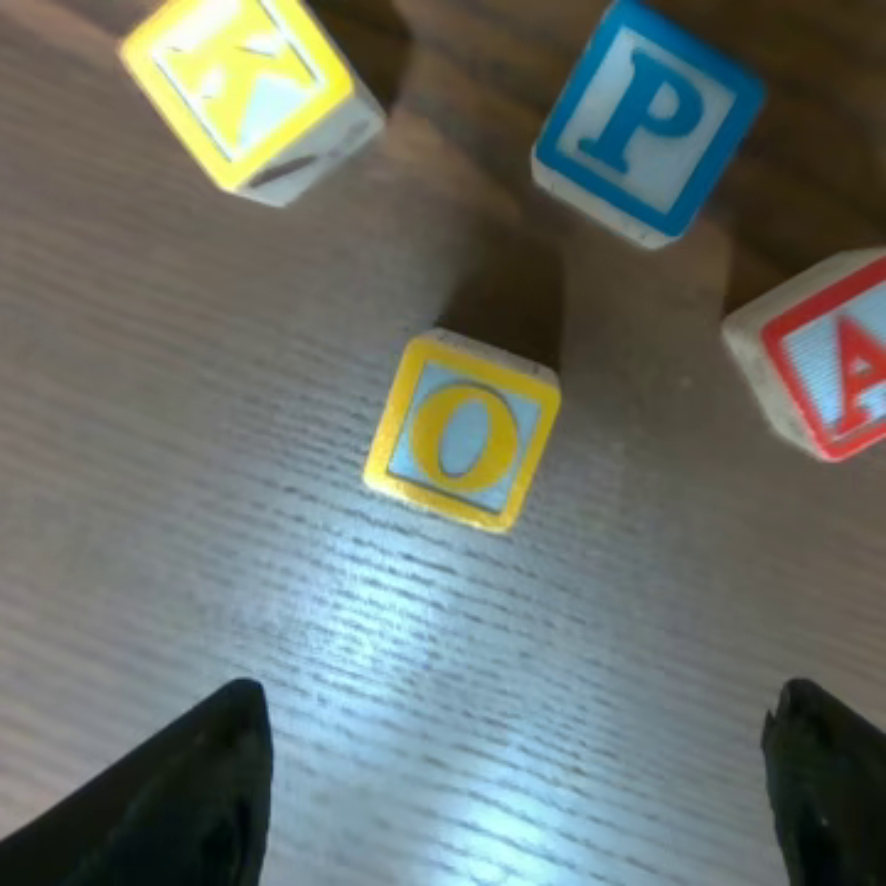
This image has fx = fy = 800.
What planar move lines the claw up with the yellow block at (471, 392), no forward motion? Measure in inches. 0.3in left / 0.6in up
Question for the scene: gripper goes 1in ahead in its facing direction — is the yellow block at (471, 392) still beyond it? Yes
